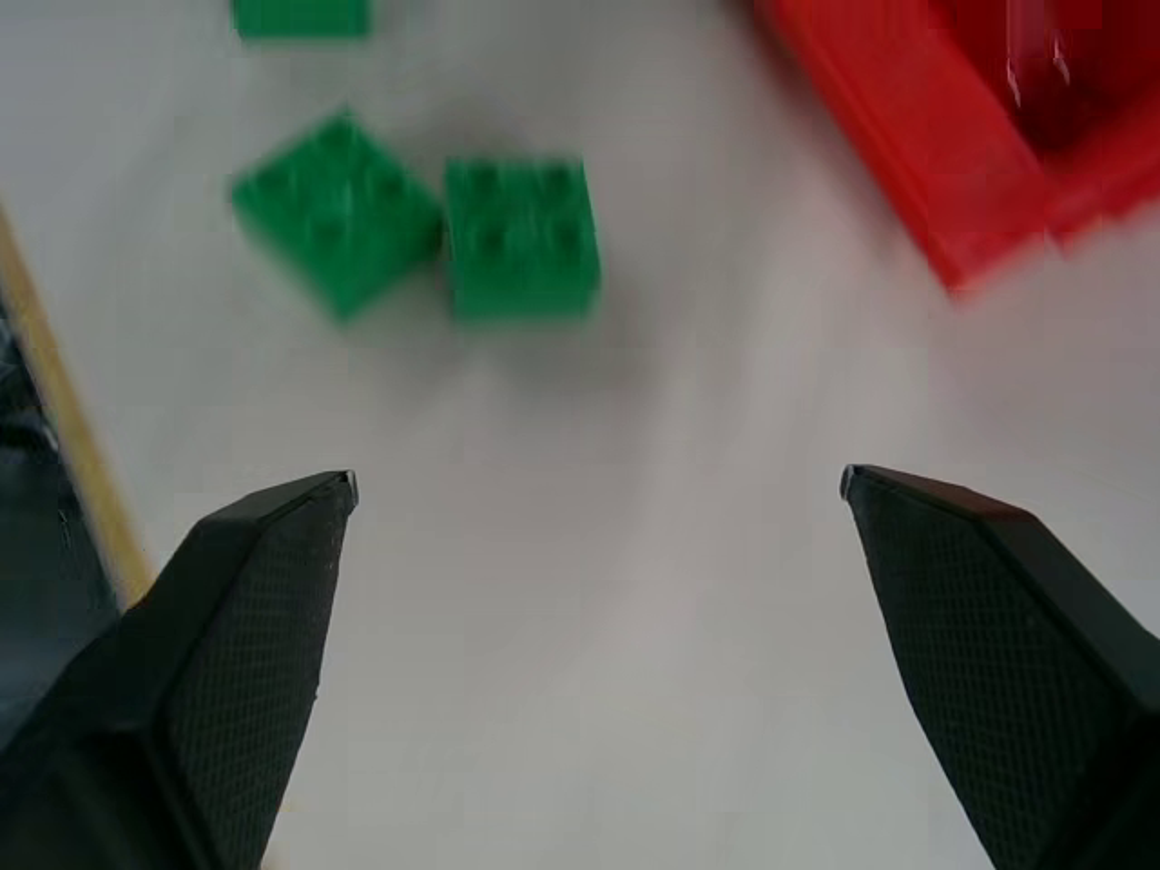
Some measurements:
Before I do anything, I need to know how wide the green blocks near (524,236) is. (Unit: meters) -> 0.032 meters, roughly.
